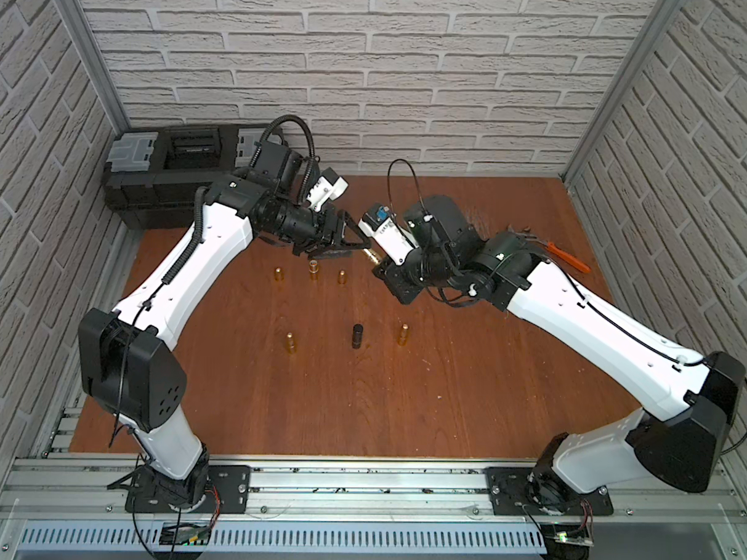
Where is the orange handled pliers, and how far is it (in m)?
(566, 256), 1.055 m
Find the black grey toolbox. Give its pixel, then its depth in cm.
(171, 165), 102.8 cm
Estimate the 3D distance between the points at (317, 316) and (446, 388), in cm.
29.9
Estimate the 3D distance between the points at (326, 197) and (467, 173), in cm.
69.3
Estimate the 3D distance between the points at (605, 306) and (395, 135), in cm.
78.5
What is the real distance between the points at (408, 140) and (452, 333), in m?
0.52
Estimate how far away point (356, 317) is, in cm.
96.3
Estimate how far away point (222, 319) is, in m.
0.96
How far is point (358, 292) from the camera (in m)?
1.00
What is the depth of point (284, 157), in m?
0.64
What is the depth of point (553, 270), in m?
0.50
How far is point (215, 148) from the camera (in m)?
1.03
